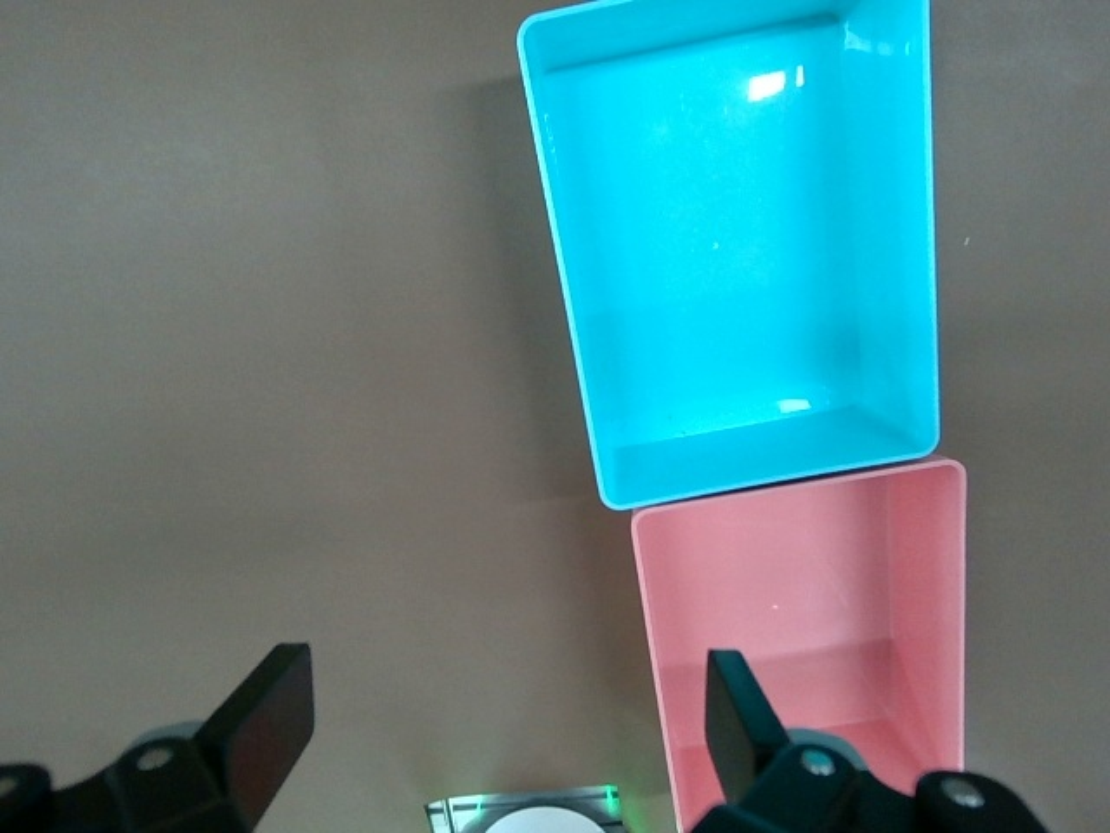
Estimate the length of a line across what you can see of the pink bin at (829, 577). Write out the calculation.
Actual size ~ 26.5 cm
Edges: (654, 671), (963, 616)
Apparent size = sqrt((963 - 654)**2 + (671 - 616)**2) = 314 px
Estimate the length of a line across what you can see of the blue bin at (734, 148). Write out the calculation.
Actual size ~ 25.1 cm
Edges: (559, 264), (932, 199)
Apparent size = sqrt((932 - 559)**2 + (264 - 199)**2) = 379 px
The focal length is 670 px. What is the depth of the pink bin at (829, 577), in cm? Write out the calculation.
Distance = focal length * actual size / apparent size = 670 * 26.5 / 314 = 56.5 cm
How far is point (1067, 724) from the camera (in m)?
0.65
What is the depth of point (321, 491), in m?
0.58
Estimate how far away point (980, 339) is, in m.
0.54
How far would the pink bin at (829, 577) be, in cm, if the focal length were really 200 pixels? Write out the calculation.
Distance = focal length * actual size / apparent size = 200 * 26.5 / 314 = 16.9 cm
